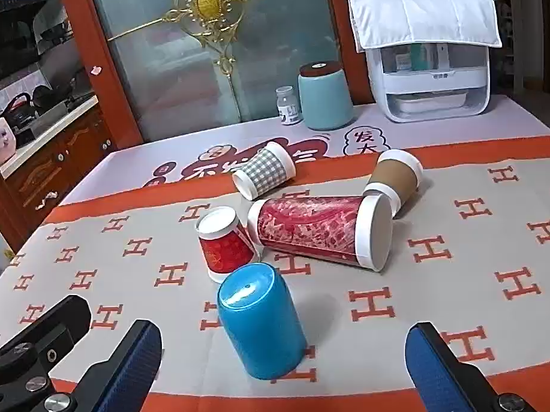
- If you measured both the small red paper cup seen at (x=351, y=231) and the cloth seen at (x=394, y=12), which would turn out narrower?
- The small red paper cup
- Is the blue cup seen at (x=255, y=307) less broad than 0.04 m?
- No
- To reach the blue cup seen at (x=255, y=307), does the cloth seen at (x=394, y=12) need to go left or right, judging by the image?
- Left
- The blue cup seen at (x=255, y=307) is the goal; which way does the cloth seen at (x=394, y=12) move relative to the camera: farther or closer?
- Closer
- Along the horizontal axis of the image, is the blue cup seen at (x=255, y=307) left or right of the brown cup seen at (x=398, y=174)?
- Left
- Could you check if the blue cup seen at (x=255, y=307) is to the left or right of the small red paper cup seen at (x=351, y=231) in this image?
- Left
